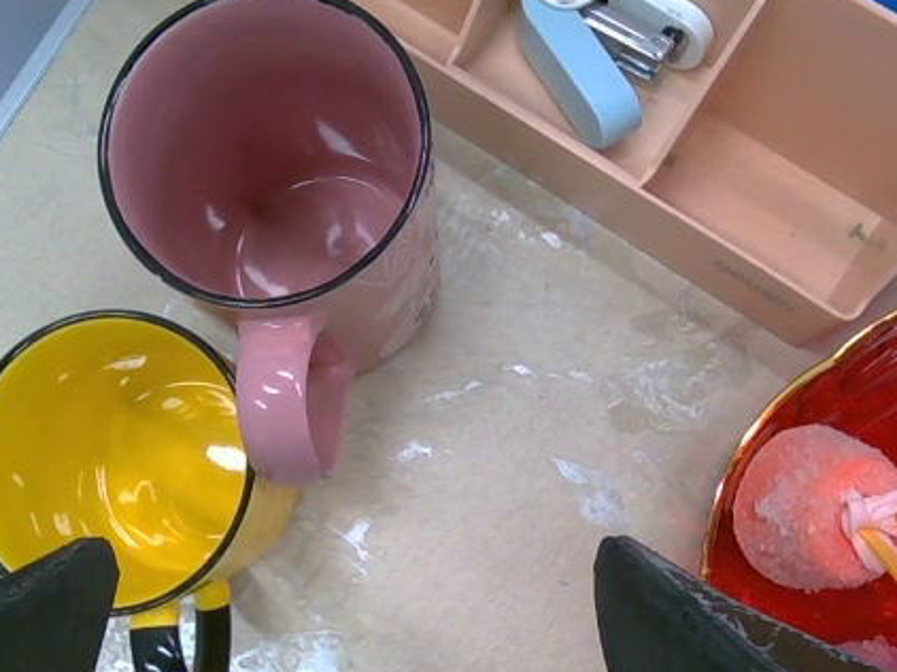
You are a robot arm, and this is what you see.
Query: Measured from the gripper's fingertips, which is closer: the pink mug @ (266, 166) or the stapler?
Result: the pink mug
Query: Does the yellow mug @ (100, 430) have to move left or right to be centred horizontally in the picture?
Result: right
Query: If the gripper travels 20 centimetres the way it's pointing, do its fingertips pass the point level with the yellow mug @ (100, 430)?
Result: yes
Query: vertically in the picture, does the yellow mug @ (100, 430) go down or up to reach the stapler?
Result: up
